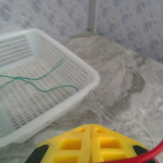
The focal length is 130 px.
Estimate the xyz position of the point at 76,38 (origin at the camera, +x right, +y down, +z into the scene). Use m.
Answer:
(-0.024, -0.211, 0.661)

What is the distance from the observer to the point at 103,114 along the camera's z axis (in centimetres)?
36.7

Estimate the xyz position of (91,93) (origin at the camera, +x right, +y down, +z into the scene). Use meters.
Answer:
(0.032, 0.039, 0.418)

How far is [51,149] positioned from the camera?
0.062 meters

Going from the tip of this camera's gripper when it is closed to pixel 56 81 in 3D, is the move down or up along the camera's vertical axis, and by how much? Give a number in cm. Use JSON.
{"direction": "up", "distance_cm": 3.6}

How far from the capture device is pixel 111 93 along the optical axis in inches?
16.60

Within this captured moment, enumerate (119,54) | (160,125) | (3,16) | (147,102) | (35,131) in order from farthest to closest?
(119,54)
(3,16)
(147,102)
(160,125)
(35,131)

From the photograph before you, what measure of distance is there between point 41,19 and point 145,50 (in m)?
0.492

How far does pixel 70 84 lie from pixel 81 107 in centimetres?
8.1

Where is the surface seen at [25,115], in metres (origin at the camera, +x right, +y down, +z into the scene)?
(-0.145, 0.088, 0.352)

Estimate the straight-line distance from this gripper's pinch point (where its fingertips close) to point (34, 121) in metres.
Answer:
0.170

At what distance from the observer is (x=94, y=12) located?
709mm

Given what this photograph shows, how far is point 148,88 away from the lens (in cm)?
44.2

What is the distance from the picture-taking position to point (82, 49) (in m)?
0.595

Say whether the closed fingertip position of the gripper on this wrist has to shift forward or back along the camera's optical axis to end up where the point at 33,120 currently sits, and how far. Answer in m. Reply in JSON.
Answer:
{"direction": "forward", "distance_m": 0.143}

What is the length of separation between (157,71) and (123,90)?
191mm

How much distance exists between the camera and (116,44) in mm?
637

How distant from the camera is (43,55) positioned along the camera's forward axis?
19.39 inches

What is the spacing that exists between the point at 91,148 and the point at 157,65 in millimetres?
578

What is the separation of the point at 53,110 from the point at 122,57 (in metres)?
0.415

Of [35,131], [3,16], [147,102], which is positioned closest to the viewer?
[35,131]

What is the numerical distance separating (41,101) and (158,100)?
35.7 centimetres

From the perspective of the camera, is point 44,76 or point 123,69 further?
point 123,69

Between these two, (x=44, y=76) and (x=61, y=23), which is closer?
(x=44, y=76)

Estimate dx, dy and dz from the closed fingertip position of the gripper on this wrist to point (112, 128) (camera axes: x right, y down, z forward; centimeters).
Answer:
(7.3, 8.6, 24.7)

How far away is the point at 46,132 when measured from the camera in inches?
12.93

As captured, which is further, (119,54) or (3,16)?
(119,54)
